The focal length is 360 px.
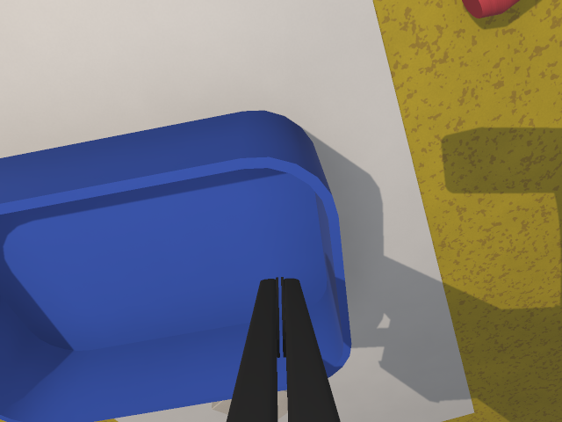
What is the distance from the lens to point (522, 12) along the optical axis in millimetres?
157

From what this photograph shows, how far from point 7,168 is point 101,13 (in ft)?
0.261

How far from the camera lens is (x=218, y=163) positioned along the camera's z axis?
0.128m

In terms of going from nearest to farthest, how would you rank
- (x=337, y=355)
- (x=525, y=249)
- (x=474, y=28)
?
(x=474, y=28) < (x=337, y=355) < (x=525, y=249)

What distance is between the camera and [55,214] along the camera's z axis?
0.192 meters

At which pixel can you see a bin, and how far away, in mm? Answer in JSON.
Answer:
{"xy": [159, 265], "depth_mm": 215}

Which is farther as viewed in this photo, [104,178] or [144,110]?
[144,110]

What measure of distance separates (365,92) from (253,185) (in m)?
0.071

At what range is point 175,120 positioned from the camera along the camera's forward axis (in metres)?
0.171

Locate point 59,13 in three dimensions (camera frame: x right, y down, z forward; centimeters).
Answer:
(-8.8, -7.8, 14.5)

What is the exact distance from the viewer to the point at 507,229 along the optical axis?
22.4 cm

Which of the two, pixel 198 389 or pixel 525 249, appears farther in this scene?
pixel 525 249

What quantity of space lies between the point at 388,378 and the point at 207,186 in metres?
0.228

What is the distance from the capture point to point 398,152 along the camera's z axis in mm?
189

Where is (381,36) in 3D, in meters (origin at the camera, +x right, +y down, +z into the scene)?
(0.044, -0.076, 0.158)

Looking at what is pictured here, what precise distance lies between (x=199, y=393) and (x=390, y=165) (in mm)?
168

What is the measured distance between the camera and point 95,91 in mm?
162

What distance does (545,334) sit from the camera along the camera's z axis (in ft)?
0.937
